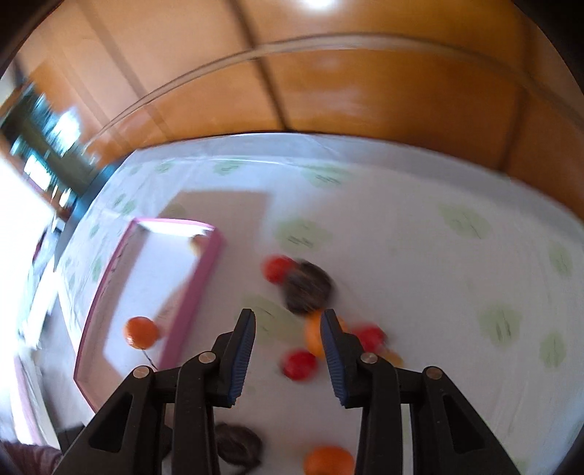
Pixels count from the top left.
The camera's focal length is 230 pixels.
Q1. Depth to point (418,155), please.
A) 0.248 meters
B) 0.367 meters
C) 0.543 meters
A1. A) 0.248 meters

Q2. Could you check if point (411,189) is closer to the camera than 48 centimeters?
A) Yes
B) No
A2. A) Yes

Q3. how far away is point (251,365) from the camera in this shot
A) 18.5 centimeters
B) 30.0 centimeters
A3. A) 18.5 centimeters

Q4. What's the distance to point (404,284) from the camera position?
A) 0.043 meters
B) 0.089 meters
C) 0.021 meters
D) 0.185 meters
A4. D) 0.185 meters

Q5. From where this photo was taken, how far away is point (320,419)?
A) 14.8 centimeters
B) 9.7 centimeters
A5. A) 14.8 centimeters

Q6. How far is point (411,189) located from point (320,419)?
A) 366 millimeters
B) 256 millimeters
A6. B) 256 millimeters

